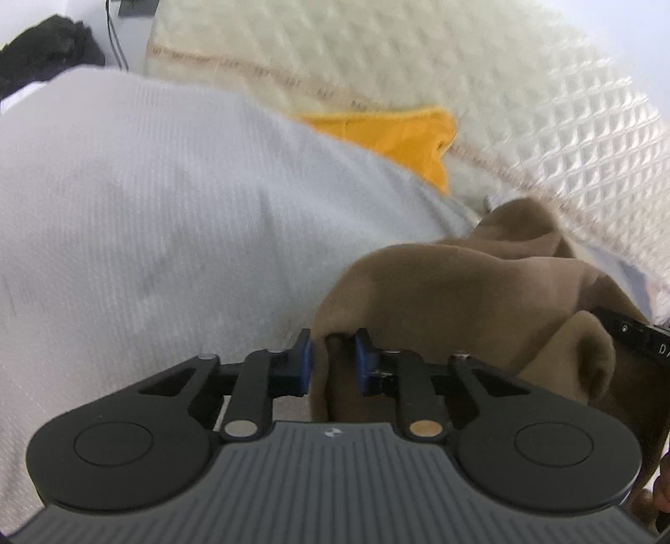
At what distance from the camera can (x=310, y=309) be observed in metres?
0.227

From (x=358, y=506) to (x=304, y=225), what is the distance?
20.3 cm

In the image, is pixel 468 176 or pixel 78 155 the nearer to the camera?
pixel 78 155

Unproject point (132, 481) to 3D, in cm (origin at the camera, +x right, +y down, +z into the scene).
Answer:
(-3.8, 4.0, 3.8)

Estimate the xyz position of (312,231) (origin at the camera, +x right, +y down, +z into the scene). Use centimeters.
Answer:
(-1.8, -2.5, 22.9)

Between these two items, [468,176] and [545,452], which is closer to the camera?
[545,452]

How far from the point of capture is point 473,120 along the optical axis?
0.455 meters

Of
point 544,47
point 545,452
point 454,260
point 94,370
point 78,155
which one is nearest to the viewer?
point 545,452

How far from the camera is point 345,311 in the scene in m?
0.143

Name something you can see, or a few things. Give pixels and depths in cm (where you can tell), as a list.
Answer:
- cable (115, 42)
- brown garment (460, 293): 14.4 cm
- pale grey-white cover (125, 209): 20.0 cm

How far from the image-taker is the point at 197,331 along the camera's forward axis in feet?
0.677

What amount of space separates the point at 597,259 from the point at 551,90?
0.341m

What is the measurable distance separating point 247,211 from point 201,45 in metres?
0.428

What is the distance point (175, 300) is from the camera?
204mm

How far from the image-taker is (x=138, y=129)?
241 millimetres

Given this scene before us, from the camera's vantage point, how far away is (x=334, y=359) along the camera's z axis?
0.473ft

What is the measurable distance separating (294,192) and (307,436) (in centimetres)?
20.8

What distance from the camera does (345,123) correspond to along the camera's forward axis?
42.2 cm
